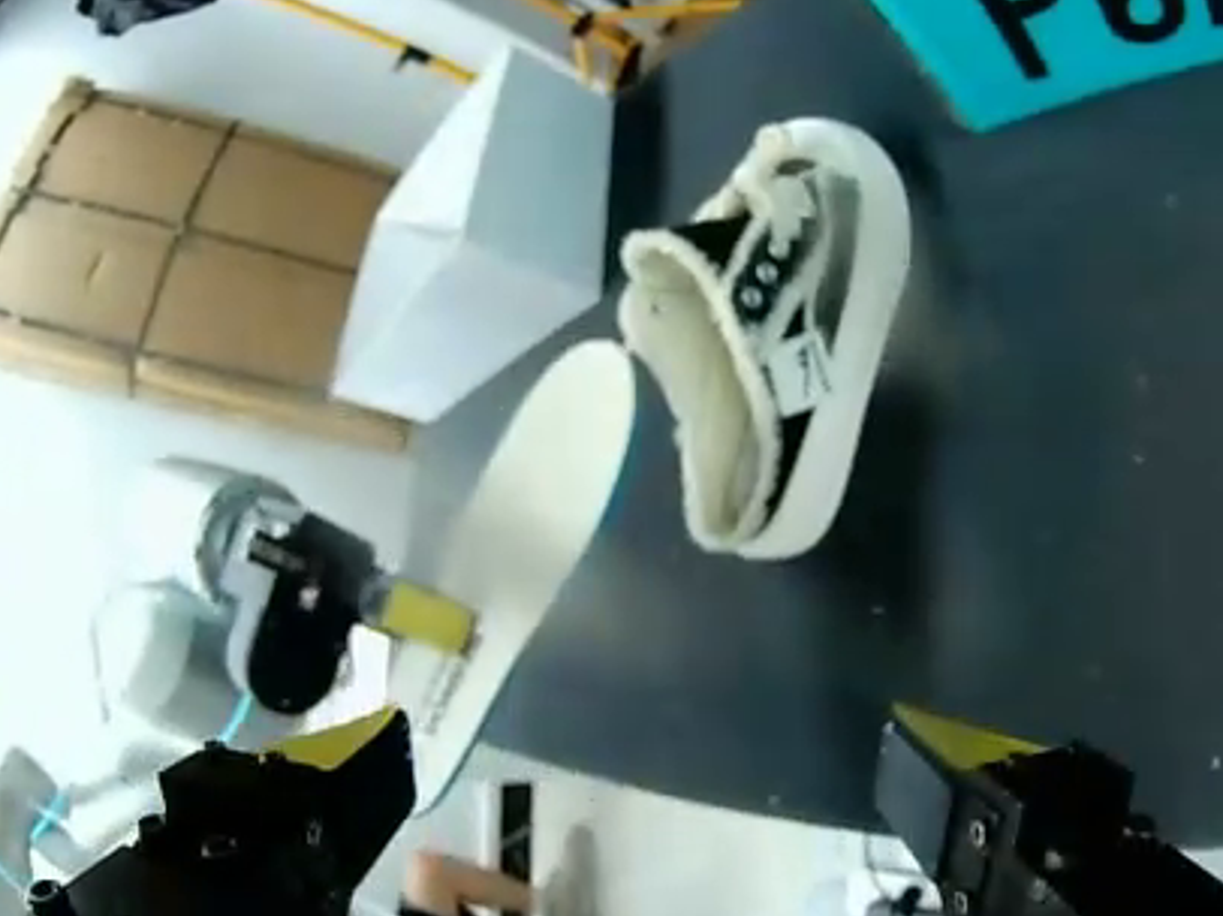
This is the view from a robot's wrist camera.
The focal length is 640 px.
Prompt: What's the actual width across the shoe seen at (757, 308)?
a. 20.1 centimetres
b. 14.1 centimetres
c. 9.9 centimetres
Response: b.

